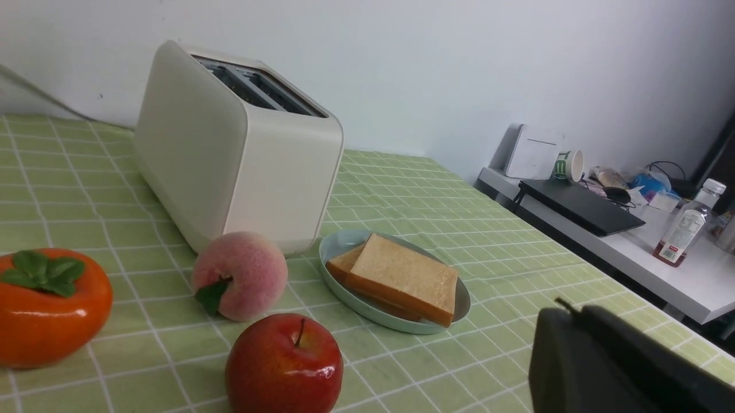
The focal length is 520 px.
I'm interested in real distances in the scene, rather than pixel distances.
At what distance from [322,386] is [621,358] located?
0.879 ft

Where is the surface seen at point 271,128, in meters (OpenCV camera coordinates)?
(-0.087, -0.074, 0.454)

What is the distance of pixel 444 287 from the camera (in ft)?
1.910

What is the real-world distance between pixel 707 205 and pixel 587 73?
498mm

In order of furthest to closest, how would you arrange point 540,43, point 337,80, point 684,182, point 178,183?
1. point 684,182
2. point 540,43
3. point 337,80
4. point 178,183

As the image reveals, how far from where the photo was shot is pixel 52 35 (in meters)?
0.647

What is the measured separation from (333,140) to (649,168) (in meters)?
1.823

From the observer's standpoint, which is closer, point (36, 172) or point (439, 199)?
point (36, 172)

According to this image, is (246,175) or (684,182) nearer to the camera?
(246,175)

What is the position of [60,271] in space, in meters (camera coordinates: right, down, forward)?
(-0.202, 0.038, 0.340)

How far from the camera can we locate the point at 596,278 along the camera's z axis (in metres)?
0.921

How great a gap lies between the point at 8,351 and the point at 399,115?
2.901 ft

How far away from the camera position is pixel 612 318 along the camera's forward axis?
10.6 cm

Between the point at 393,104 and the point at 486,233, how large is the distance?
1.101 ft

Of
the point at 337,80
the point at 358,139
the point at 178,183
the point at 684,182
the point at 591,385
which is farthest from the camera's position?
the point at 684,182

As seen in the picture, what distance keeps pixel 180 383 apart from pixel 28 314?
4.33 inches

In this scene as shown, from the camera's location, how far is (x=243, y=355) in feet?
1.100

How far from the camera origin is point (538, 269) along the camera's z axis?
864mm

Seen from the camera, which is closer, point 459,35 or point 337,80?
point 337,80

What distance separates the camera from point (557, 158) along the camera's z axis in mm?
1510

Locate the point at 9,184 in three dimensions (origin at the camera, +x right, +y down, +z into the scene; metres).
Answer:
(-0.349, -0.028, 0.503)

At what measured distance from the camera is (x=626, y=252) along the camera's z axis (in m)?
1.117

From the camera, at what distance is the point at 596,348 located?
3.80 inches
